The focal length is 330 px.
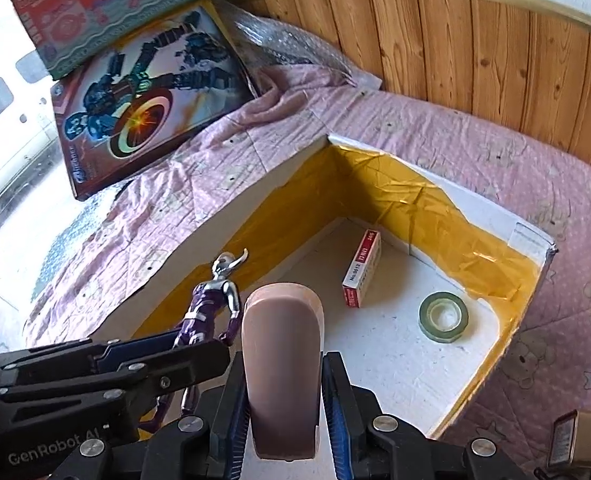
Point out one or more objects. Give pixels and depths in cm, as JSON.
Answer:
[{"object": "open container", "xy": [522, 234], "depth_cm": 19.1}]

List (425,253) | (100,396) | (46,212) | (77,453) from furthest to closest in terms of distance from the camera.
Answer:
(46,212) > (425,253) > (100,396) > (77,453)

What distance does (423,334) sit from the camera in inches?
10.84

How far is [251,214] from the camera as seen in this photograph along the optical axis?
29.2cm

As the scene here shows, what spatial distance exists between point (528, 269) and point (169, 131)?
2.004 ft

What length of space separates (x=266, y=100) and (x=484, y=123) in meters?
0.390

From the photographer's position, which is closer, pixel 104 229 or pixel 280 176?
pixel 280 176

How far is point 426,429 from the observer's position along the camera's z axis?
22.0cm

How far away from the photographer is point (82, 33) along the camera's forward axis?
1.689ft

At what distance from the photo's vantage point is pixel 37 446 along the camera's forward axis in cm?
5.7

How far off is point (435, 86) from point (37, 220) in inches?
36.13

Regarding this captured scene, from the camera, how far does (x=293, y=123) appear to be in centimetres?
55.3

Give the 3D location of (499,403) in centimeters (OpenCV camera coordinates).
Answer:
(17.6, 13.2, 21.5)

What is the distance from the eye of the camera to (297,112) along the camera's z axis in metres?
0.575

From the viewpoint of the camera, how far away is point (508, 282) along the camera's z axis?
229 millimetres

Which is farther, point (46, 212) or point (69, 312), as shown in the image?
point (46, 212)

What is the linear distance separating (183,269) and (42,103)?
4783 mm

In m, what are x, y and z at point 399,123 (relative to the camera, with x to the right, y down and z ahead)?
(0.166, -0.190, 0.491)
